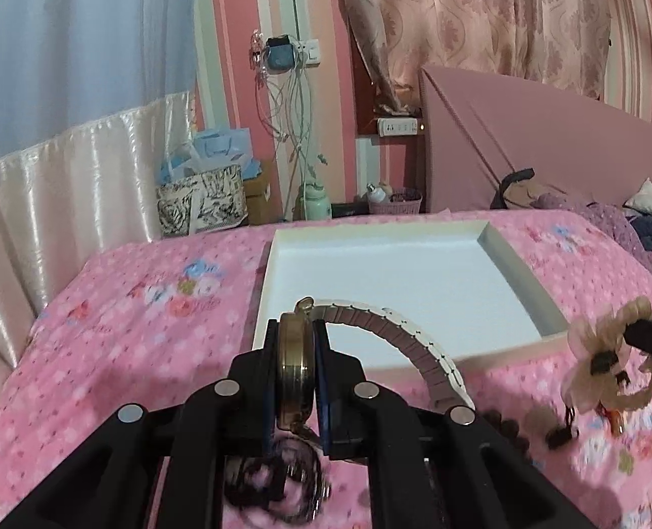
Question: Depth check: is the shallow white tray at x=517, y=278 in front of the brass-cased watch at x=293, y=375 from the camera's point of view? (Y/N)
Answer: N.

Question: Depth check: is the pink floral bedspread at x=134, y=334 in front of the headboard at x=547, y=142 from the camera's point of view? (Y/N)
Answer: Y.

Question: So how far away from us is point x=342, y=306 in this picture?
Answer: Approximately 12.1 centimeters.

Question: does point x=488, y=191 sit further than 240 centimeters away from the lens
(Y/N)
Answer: N.

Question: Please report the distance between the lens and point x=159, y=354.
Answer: Approximately 28.6 centimeters.

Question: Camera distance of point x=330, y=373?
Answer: Approximately 8.6 centimeters.

